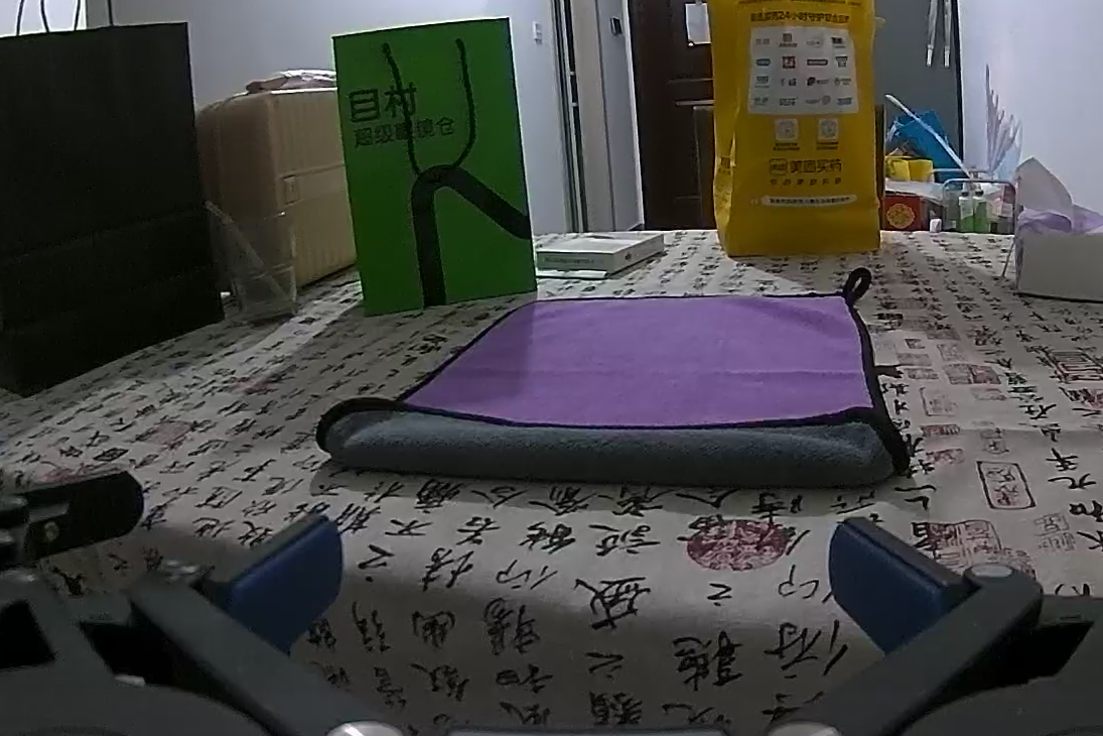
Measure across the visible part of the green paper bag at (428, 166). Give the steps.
Physical size ≈ 16.8 cm
Edge pixels: (347, 175), (522, 156)
Size in pixels = √((522 - 347)² + (175 - 156)²) = 176 px
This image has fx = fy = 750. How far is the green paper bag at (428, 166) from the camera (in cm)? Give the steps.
Distance from the camera = focal length · physical size / size in pixels = 750 · 16.8 / 176 = 71.6 cm
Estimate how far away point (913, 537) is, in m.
0.277
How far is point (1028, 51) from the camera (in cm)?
178.6
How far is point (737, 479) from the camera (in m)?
0.333
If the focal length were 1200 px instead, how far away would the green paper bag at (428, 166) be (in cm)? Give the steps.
Distance from the camera = focal length · physical size / size in pixels = 1200 · 16.8 / 176 = 114.5 cm
